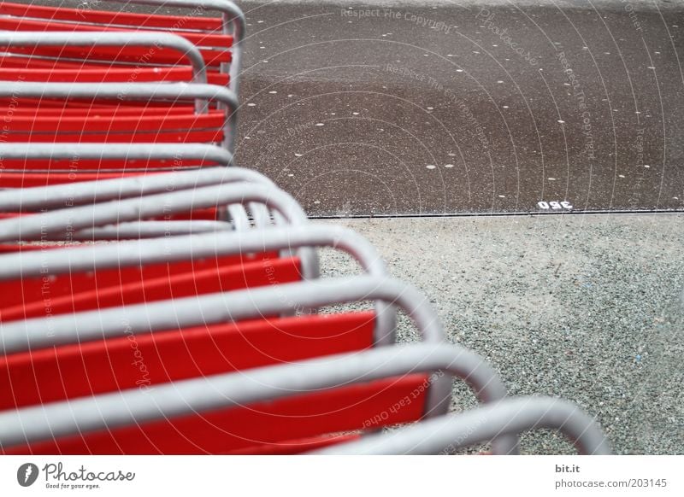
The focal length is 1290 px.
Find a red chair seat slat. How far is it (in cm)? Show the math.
Pixel: (120, 137)
Edges: (5, 137), (222, 137)
Span in the image = 222 - 5 = 217 px
Physical span ≈ 28.9 cm
Depth = focal length × physical span / span in the image = 1290 × 28.9 / 217 = 171.8 cm
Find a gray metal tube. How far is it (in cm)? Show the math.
Pixel: (483, 430)
Edges: (316, 451), (593, 420)
Span in the image = √((593 - 316)² + (451 - 420)²) = 279 px
Physical span ≈ 24.0 cm
Depth = focal length × physical span / span in the image = 1290 × 24.0 / 279 = 111.0 cm
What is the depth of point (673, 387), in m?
1.951
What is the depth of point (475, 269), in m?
2.295
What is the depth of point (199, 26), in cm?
203.4
